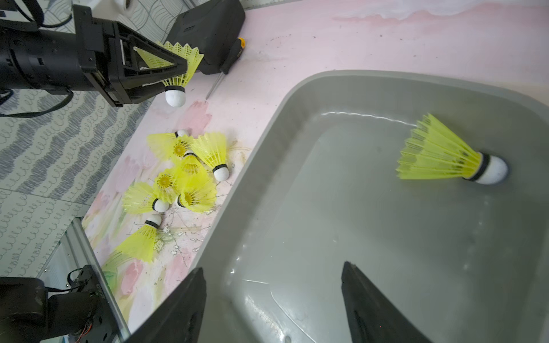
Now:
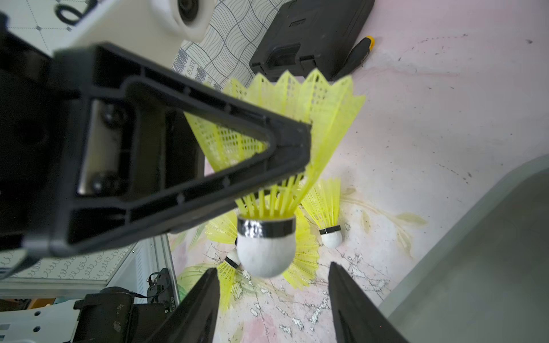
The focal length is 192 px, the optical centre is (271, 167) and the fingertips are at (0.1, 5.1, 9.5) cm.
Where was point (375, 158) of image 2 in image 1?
[247, 117]
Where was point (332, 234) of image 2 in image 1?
[219, 169]
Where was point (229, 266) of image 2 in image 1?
[149, 226]
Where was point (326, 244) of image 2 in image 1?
[219, 180]
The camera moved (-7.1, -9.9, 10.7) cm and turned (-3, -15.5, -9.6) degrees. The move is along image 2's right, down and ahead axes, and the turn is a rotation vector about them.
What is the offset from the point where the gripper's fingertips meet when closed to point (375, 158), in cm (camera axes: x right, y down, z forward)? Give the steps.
In image 1: (247, 117)
Lens distortion: small
Corrected for the turn = (247, 117) rotated by (3, 15.5, 9.6) degrees = (309, 107)
Parallax in x = 309 - 375 = -66 px
Pixels from centre = 309 - 271 = 38 px
Depth = (focal length * move right - pixels from centre * move ahead) / parallax = (192 * (-7.1) - 38 * 10.7) / (-66) = (-1363.2 - 406.6) / (-66) = -1769.8 / (-66) = 26.8 cm
Right of the camera = (x - centre x) * depth / focal length = (375 - 271) * 26.8 / 192 = 14.5 cm
Down from the camera = (y - centre y) * depth / focal length = (158 - 167) * 26.8 / 192 = -1.3 cm
Offset = (right, down, depth) - fingertips = (14.5, -1.3, 26.8) - (0.1, 5.1, 9.5) = (14.4, -6.4, 17.3) cm
Between the fingers? no
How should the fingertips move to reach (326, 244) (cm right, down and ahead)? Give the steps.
In image 1: (219, 180)
Lens distortion: small
Corrected for the turn = (219, 180) rotated by (3, 15.5, 9.6) degrees = (271, 165)
Parallax in y = 165 - 244 = -79 px
Pixels from centre = 165 - 167 = -2 px
Depth = (focal length * move down - pixels from centre * move ahead) / parallax = (192 * (-9.9) - (-2) * 10.7) / (-79) = (-1900.8 - (-21.4)) / (-79) = -1879.4 / (-79) = 23.8 cm
Right of the camera ~ 6.8 cm
Down from the camera ~ 8.9 cm
Offset = (right, down, depth) - fingertips = (6.8, 8.9, 23.8) - (0.1, 5.1, 9.5) = (6.7, 3.8, 14.3) cm
Between the fingers? no
